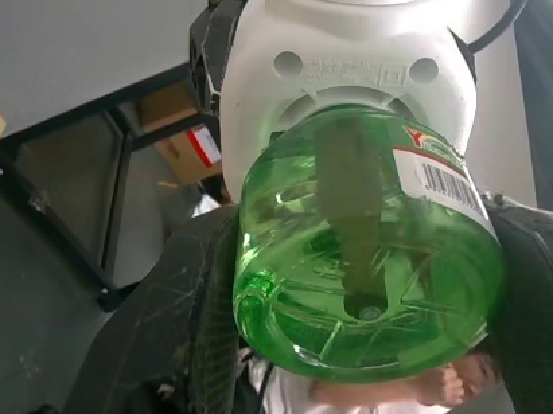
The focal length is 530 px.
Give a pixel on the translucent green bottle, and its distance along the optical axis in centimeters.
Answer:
(363,249), 7.9 centimeters

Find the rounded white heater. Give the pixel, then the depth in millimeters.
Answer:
(350, 54), 100 millimeters

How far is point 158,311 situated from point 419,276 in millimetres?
38

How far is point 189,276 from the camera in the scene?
72 millimetres

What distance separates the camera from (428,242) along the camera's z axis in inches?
3.01

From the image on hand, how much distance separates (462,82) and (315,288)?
0.054 metres

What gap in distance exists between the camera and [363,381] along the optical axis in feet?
0.307

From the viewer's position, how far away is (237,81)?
0.109 meters

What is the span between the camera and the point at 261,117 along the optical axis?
4.43 inches

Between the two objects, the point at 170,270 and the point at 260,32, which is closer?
the point at 170,270

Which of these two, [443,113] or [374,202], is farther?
[443,113]

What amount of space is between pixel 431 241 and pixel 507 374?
2.3 centimetres

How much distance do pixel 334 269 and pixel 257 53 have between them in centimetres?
4.7

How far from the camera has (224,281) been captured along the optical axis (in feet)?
0.258

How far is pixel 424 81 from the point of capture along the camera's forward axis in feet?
0.340

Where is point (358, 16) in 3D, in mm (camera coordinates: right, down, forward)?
(15, -35, 95)

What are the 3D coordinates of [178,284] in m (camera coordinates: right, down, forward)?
(-0.013, 0.010, 0.072)

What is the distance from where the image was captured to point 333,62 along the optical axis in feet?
0.330
